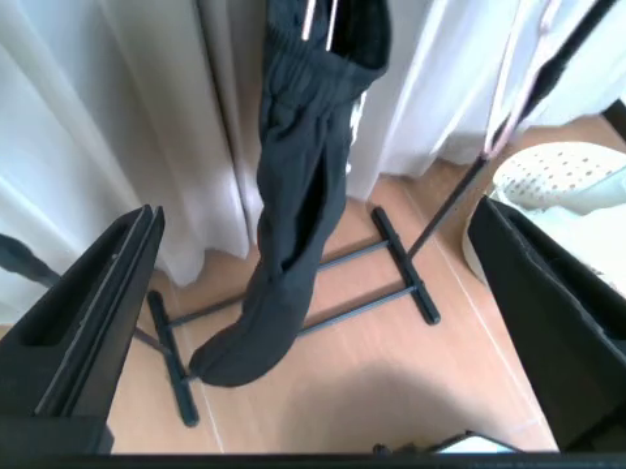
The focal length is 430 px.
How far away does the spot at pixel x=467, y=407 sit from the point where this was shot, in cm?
121.9 centimetres
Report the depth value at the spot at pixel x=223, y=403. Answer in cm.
117.9 centimetres
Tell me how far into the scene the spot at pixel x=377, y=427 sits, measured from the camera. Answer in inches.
46.6 inches
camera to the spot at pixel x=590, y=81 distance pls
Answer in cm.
137.3 centimetres
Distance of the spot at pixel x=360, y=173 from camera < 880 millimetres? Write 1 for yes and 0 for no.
0
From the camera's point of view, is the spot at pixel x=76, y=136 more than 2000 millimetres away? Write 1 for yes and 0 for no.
0
